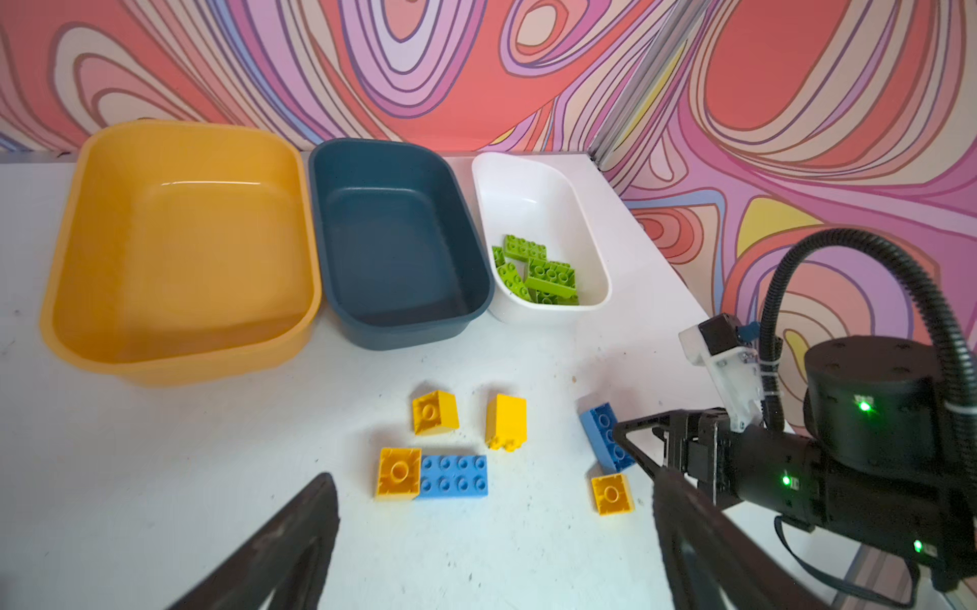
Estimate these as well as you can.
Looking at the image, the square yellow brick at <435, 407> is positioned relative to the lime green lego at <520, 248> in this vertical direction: down.
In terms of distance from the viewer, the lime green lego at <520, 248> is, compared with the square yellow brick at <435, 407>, farther.
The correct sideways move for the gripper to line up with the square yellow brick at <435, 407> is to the left.
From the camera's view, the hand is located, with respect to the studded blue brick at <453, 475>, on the right.
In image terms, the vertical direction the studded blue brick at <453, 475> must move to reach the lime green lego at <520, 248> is up.
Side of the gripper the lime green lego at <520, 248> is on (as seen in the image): right
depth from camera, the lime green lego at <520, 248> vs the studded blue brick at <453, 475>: farther
